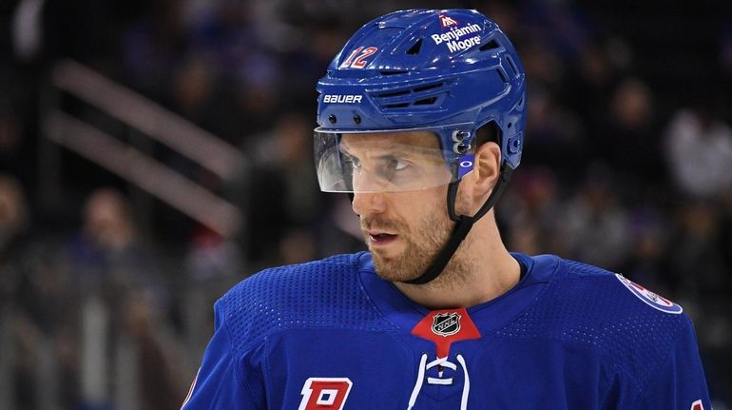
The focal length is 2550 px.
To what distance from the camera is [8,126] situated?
16187 mm

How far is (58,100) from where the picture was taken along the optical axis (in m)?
17.3

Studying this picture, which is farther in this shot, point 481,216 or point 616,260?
point 616,260

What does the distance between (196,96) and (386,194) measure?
12.6 meters

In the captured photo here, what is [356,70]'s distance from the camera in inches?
190

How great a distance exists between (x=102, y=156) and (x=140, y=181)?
0.46 m

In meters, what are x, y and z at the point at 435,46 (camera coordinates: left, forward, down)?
(-0.13, 4.88, -0.30)

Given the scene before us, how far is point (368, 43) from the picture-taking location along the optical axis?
4.93 metres

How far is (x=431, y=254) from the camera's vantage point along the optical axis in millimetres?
4895

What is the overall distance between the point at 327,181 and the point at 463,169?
317 millimetres

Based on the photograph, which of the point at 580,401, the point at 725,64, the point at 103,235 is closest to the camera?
the point at 580,401

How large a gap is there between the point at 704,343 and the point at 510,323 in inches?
227

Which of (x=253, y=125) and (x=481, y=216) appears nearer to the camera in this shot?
(x=481, y=216)

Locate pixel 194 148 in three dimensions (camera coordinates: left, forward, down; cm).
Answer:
(114, 1686, -37)

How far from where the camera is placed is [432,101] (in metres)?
4.76

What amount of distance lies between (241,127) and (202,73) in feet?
1.80

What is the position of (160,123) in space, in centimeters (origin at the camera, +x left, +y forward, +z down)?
(139, 1714, -55)

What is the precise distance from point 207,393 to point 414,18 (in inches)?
33.1

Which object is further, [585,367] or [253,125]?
[253,125]

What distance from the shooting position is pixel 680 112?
18.4 meters

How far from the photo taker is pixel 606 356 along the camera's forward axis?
4805mm

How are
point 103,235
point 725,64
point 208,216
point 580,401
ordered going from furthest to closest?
point 725,64 → point 208,216 → point 103,235 → point 580,401

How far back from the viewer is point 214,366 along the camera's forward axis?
198 inches
